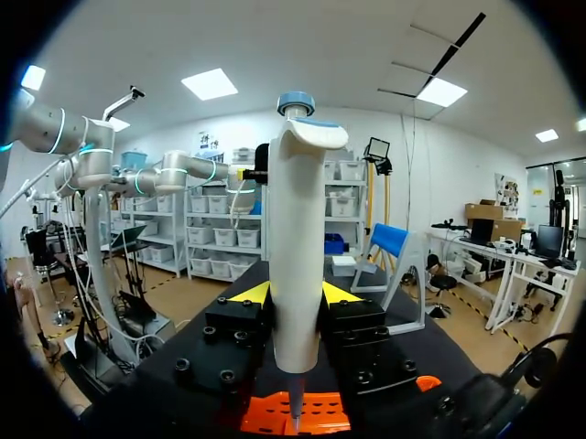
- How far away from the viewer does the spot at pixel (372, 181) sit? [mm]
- Roughly 2026 mm
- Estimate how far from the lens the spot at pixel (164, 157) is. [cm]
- Roughly 66.7 cm
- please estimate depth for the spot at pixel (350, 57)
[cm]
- Roughly 145.0 cm
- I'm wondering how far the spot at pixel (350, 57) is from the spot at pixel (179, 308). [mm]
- Roughly 3175 mm
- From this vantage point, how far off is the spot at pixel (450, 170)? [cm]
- Roughly 247.9 cm
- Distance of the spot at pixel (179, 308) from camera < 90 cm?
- Nope
